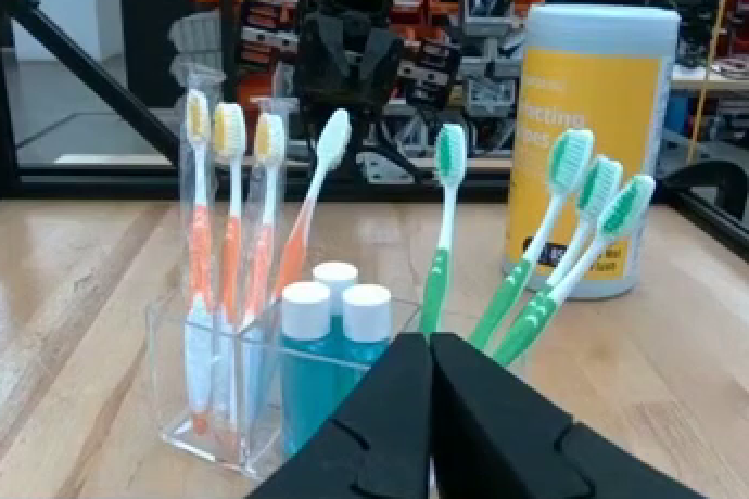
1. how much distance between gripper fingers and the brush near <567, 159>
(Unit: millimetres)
231 mm
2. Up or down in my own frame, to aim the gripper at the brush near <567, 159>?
down
